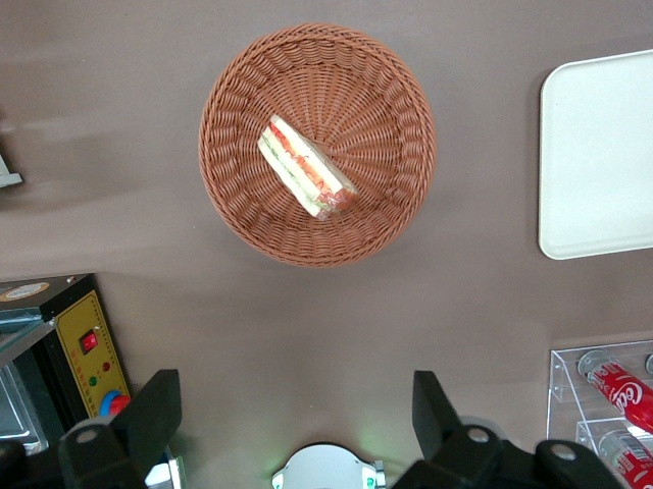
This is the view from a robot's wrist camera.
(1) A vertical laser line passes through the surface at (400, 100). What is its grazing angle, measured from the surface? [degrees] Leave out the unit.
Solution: 25
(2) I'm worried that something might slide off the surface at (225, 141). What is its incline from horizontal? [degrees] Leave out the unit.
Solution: 61
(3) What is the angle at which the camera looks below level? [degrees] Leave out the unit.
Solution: 72
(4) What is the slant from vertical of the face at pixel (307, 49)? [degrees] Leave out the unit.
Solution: 27
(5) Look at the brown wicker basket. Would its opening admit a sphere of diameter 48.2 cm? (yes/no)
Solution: no
